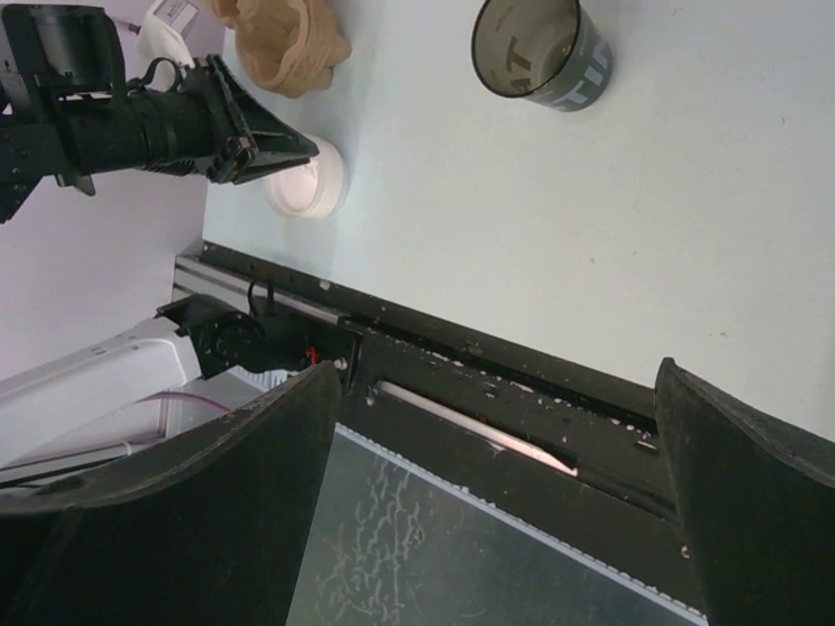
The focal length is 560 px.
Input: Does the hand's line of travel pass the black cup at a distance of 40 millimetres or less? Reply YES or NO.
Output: NO.
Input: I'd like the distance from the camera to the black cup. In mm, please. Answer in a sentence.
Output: It's roughly 443 millimetres from the lens.
